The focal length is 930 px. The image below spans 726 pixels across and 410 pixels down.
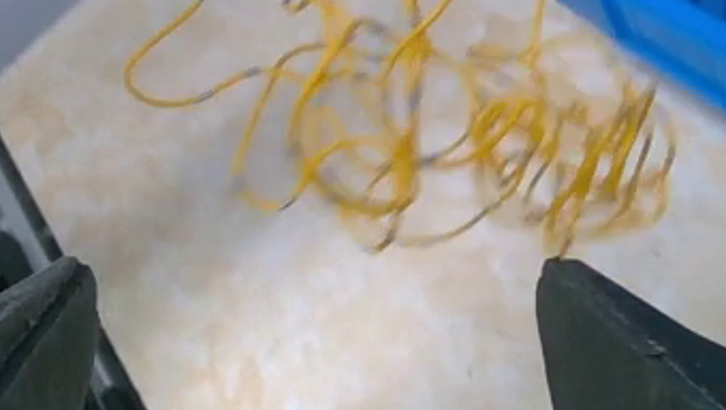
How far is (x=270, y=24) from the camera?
539mm

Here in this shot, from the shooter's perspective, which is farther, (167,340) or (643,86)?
(167,340)

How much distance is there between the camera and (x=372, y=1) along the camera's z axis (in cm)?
50.7

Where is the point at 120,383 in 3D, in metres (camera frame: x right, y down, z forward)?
(-0.116, 0.085, 0.445)

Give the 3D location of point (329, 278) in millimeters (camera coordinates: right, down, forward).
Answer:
(-15, 33, 420)

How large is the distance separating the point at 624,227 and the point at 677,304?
0.039 metres

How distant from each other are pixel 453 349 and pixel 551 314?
9.05 inches

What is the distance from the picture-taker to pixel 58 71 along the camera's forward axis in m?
0.624

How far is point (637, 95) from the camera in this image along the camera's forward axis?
1.289ft

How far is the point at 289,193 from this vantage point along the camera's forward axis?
45.9cm

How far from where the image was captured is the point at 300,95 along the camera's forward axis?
1.617 ft

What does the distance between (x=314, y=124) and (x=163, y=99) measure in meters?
0.122

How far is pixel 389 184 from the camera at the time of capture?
0.430 metres

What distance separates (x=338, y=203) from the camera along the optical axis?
17.30 inches

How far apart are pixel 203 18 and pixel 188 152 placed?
4.25 inches

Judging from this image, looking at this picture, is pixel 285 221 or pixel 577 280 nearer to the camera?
pixel 577 280

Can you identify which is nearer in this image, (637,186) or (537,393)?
(537,393)
